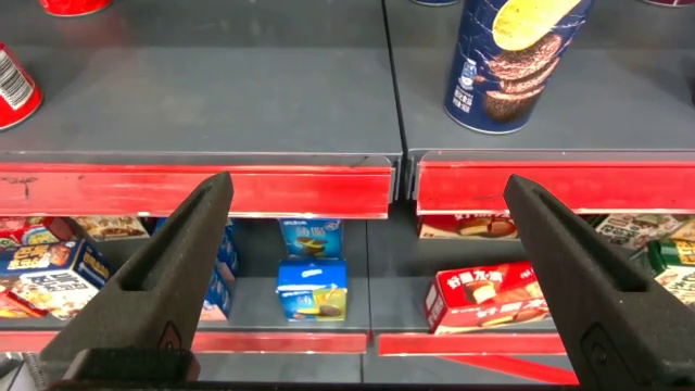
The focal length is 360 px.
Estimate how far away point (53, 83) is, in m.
0.306
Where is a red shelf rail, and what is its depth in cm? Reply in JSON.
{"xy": [333, 191], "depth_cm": 26.7}
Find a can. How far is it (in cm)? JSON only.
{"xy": [517, 33], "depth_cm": 21.1}
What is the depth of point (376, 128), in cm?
27.4
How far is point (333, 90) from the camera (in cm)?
30.1
